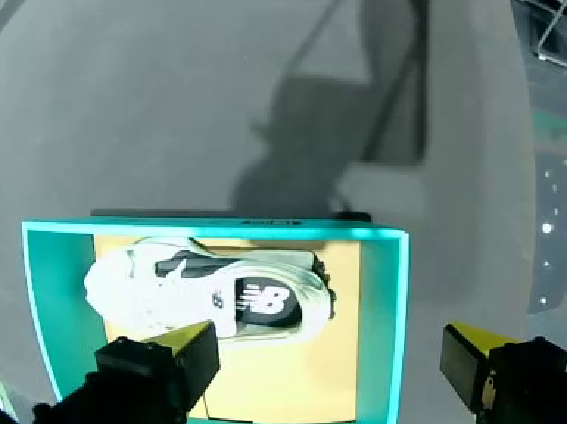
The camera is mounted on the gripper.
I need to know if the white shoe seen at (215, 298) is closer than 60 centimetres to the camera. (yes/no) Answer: Yes
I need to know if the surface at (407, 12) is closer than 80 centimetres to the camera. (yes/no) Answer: Yes
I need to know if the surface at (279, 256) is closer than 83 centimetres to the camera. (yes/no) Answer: Yes
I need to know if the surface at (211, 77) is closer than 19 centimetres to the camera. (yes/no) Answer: No
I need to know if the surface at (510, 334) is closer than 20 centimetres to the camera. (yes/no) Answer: No
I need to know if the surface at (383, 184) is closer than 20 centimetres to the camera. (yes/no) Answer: No
